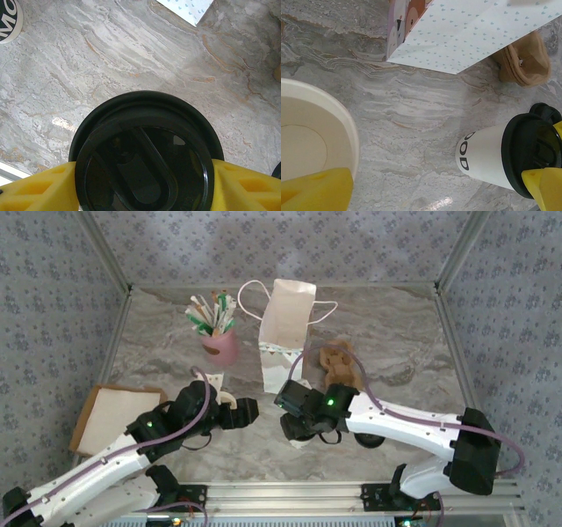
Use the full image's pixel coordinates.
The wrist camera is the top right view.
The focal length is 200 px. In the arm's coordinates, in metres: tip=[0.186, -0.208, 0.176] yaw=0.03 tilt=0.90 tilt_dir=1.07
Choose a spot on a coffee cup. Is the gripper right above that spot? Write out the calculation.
Coffee cup: at (482, 157)
Going straight down, the gripper lands at: (368, 170)
Error right in the picture ≈ 0.111 m
Error up in the picture ≈ 0.015 m
Picture right, in the arm's axes = (cos(yaw), sin(yaw)) = (cos(0.03), sin(0.03)) = (1.000, 0.030)
Picture up, in the arm's axes = (-sin(yaw), cos(yaw)) = (-0.030, 1.000)
Move = error right × picture right + error up × picture up = 0.111 × (1.000, 0.030) + 0.015 × (-0.030, 1.000) = (0.111, 0.018) m
Target = tip + move = (0.186, -0.208) + (0.111, 0.018) = (0.297, -0.190) m
Distance to move = √(0.111² + 0.018²) = 0.112 m
Lined up (within 0.02 m)? 0.112 ≥ 0.02, so no
